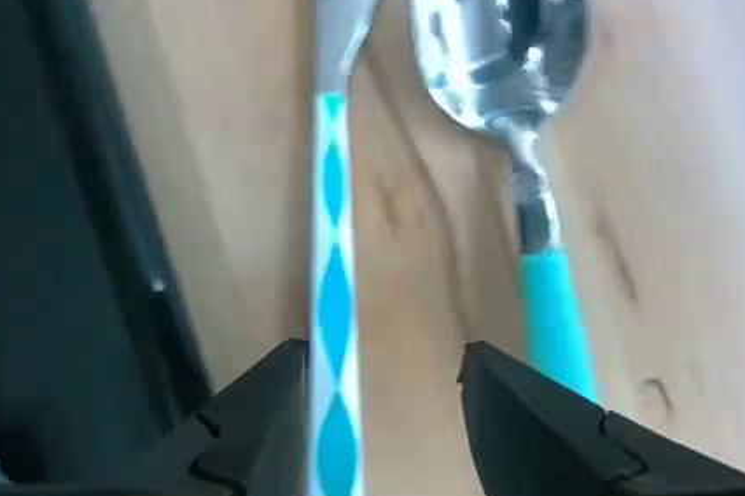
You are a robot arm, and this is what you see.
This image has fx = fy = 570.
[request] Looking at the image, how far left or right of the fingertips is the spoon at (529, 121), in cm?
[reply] Right: 3.4 cm
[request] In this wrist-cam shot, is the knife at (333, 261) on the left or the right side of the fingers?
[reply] Left
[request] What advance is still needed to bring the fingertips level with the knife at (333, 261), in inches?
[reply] About 1.3 in
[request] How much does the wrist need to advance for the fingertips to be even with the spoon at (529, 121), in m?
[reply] About 0.045 m
